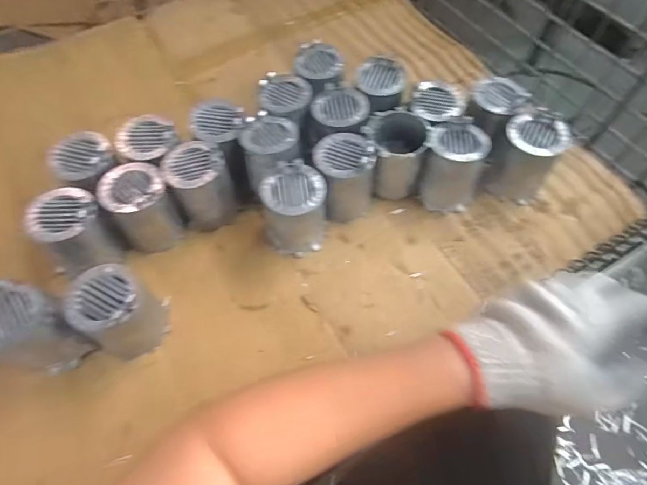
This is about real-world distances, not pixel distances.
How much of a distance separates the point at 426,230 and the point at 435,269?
2.63 inches

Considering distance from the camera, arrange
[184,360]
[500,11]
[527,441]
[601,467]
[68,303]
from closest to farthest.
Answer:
[527,441], [68,303], [184,360], [500,11], [601,467]

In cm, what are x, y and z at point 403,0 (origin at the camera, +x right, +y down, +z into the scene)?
(17.1, -51.9, 88.6)

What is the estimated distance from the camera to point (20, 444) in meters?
0.520

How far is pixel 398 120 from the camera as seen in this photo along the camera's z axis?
0.628 metres

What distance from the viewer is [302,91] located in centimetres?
65.4

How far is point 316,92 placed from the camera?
0.653 metres

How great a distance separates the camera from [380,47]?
2.776ft

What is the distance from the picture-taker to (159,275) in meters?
0.622

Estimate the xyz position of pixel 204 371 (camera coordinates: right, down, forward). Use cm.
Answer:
(-16.3, 17.7, 56.8)

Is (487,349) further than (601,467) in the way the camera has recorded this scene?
No

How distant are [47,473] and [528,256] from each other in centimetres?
71.2

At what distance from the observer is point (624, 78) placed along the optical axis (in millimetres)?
607

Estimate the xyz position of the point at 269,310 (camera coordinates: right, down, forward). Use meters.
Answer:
(-0.078, 0.099, 0.605)

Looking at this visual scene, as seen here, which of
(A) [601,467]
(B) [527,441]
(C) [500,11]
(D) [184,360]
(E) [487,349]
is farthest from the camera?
(A) [601,467]

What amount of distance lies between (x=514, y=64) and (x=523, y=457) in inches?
26.11

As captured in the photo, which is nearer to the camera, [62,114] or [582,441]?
[62,114]

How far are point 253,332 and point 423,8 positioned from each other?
749 millimetres

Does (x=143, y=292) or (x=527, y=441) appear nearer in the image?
(x=527, y=441)

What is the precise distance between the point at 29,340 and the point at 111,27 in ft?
2.266

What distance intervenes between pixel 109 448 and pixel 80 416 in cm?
6.2

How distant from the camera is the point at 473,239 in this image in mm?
655

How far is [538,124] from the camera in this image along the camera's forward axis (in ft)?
2.033
